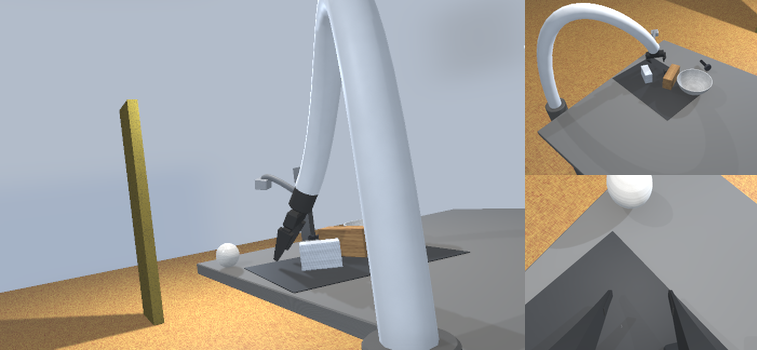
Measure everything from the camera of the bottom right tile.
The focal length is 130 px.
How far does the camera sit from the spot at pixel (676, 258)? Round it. 7 inches, roughly.
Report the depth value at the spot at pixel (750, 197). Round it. 37 inches, roughly.
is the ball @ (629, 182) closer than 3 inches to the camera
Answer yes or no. no
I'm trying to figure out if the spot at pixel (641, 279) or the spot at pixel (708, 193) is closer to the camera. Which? The spot at pixel (641, 279).
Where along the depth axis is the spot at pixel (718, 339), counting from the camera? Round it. About 7 inches.
